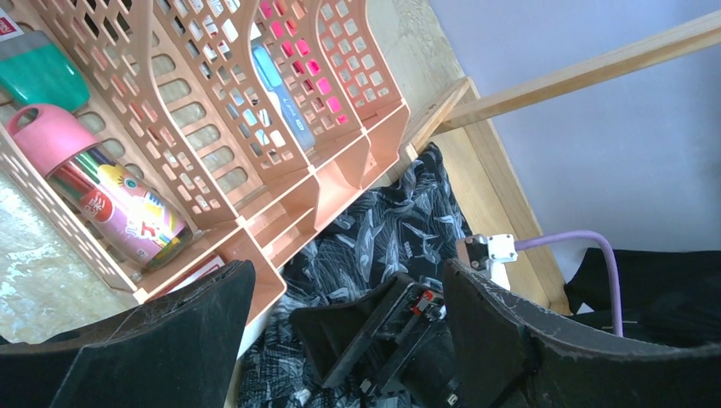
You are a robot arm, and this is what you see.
Is the target, the pink-capped marker tub @ x=110, y=195, left or right of where the fingers are? Use a full sentence.
Answer: Relative to my fingers, the pink-capped marker tub @ x=110, y=195 is on my left.
How much farther forward along the tool axis is the pink-capped marker tub @ x=110, y=195 than the fingertips? Use a full sentence.
Answer: To be level with the pink-capped marker tub @ x=110, y=195, the gripper must still advance 94mm.
Quick one: lateral offset from the jaws to the peach file organiser @ x=212, y=127? Use a full sentence.
Answer: The TCP must translate sideways to align with the peach file organiser @ x=212, y=127, by 140mm to the left.
How far ahead of your fingertips is the peach file organiser @ x=212, y=127, counting only the way the gripper faces? Use a full sentence.
Answer: To be level with the peach file organiser @ x=212, y=127, the gripper must still advance 212mm.
